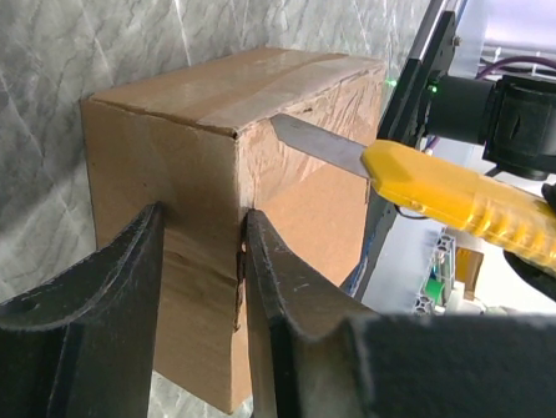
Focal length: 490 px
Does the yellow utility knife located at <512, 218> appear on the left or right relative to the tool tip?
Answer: Right.
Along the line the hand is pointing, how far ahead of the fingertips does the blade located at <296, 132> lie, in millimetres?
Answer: 12 millimetres.
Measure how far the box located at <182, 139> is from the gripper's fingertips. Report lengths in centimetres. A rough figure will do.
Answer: 3 centimetres.
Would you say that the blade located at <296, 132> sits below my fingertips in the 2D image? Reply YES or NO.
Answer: NO.
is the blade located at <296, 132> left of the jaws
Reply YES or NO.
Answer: NO.
